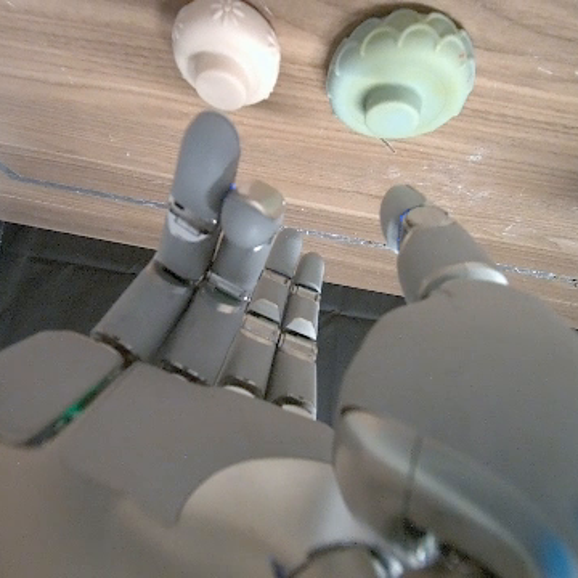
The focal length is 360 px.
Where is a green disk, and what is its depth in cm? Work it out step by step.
Position in the image: (402, 73)
Opposite edges: (328, 74), (474, 74)
Apparent size = 474 - 328 = 146 px
Real size ≈ 6.1 cm
Depth = focal length · real size / apparent size = 360 · 6.1 / 146 = 15.0 cm
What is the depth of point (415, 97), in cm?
15.5
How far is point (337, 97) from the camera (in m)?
0.17
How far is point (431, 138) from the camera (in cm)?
21.7
